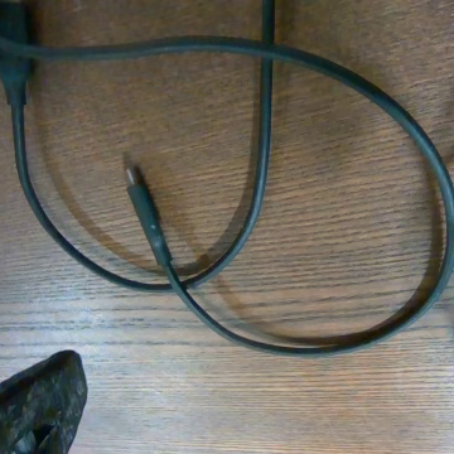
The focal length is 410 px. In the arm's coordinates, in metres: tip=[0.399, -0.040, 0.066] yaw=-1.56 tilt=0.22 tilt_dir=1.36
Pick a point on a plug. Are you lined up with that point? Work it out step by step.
Plug: at (15, 76)
Going straight down, the gripper lands at: (326, 246)
Gap right in the image ~ -0.123 m
Gap up in the image ~ 0.062 m
Image right, in the arm's axes = (cos(yaw), sin(yaw)) = (cos(-1.56), sin(-1.56)) = (0.011, -1.000)
Image up, in the arm's axes = (-sin(yaw), cos(yaw)) = (1.000, 0.011)
Move = gap right * image right + gap up * image up = -0.123 * (0.011, -1.000) + 0.062 * (1.000, 0.011) = (0.061, 0.124) m
New position = tip + move = (0.399, -0.040) + (0.061, 0.124) = (0.460, 0.084) m
Length of the move = sqrt(0.061**2 + 0.124**2) = 0.138 m
Lined up (within 0.02 m)? 0.138 >= 0.02, so no
